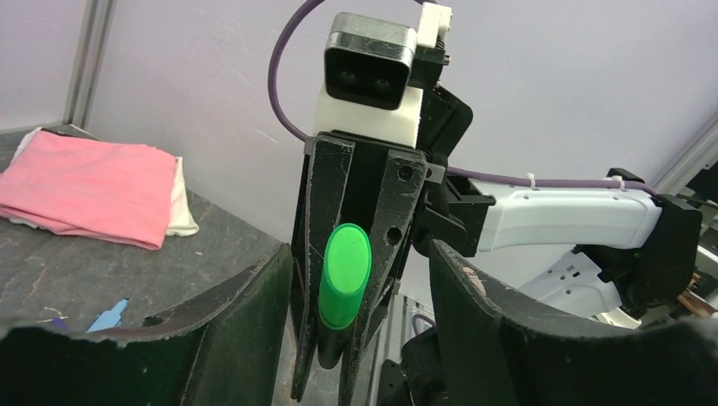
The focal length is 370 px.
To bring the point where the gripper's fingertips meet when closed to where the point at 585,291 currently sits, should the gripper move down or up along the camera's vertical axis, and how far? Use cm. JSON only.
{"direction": "down", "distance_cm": 7.5}

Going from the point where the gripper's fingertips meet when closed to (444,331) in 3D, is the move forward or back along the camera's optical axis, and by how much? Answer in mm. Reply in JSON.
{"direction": "back", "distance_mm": 31}

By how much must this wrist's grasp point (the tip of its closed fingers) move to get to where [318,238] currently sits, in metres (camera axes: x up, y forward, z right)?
(0.002, 0.034, -0.021)

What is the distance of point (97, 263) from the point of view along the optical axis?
476mm

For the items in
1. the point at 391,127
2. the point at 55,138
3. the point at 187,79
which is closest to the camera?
the point at 391,127

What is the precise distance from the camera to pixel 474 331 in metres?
0.09

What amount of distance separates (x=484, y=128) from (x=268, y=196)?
437 millimetres

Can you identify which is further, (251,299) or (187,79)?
(187,79)

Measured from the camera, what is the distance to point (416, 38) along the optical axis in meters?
0.18

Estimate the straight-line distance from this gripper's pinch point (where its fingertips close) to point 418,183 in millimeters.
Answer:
58

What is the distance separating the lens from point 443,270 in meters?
0.12

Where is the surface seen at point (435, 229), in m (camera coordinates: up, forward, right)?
(-0.020, 0.290, 0.056)

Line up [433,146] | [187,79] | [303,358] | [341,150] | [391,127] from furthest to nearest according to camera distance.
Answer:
1. [187,79]
2. [433,146]
3. [391,127]
4. [341,150]
5. [303,358]

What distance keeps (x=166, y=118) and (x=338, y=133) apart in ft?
2.15

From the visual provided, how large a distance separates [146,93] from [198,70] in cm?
12.4

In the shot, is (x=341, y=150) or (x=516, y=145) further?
(x=516, y=145)

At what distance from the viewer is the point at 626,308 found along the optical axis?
0.39 meters

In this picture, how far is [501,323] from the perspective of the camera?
0.07 m

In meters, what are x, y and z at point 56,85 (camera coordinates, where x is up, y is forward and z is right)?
(0.220, 0.668, -0.569)

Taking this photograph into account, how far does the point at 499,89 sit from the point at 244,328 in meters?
0.63

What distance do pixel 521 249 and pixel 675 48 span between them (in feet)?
1.32

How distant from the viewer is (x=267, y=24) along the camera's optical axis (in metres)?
0.64

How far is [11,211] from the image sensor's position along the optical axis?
448 millimetres

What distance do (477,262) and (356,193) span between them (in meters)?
0.59

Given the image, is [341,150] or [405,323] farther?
[405,323]

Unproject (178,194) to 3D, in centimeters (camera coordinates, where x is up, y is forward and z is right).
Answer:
(1.8, 64.0, -32.8)

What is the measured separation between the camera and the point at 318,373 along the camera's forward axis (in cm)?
50.9
